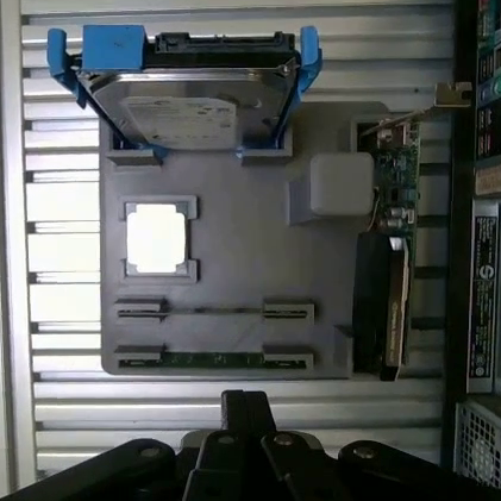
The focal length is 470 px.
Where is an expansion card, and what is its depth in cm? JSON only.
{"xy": [388, 271], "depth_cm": 28.2}
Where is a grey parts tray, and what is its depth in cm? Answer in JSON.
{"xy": [245, 200], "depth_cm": 35.3}
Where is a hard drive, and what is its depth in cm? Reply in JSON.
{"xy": [187, 105], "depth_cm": 24.2}
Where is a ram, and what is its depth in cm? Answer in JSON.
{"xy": [212, 356], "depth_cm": 35.4}
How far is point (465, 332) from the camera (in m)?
0.346
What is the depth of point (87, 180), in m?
0.364
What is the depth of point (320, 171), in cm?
21.5
